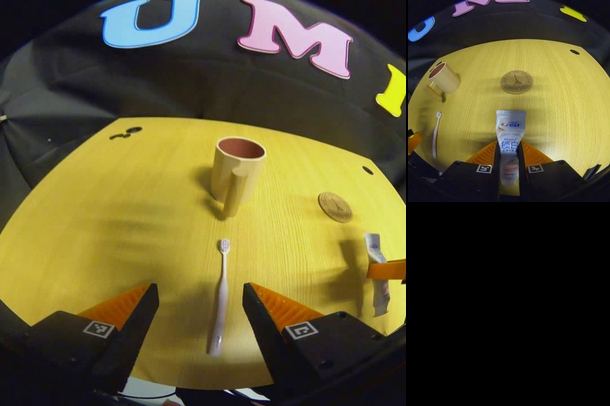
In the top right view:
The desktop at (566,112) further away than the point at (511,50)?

No

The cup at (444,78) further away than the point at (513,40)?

No

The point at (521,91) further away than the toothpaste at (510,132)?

Yes

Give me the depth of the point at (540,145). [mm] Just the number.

165

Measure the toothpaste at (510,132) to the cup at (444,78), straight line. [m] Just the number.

0.255

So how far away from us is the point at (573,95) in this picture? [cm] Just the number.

21.0

